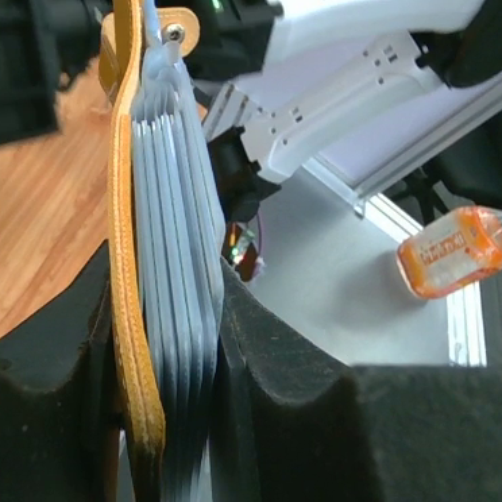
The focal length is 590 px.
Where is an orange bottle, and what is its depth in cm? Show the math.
Location: (459, 251)
Endpoints: (452, 212), (484, 276)
Apparent span = √((484 − 452)² + (276 − 212)²) = 72 px
True span ≈ 10.1 cm
Distance from the camera = focal length × true span ÷ apparent span = 590 × 10.1 ÷ 72 = 82.8 cm
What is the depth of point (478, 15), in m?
0.455
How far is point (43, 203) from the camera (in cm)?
62.9
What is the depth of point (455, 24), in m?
0.463
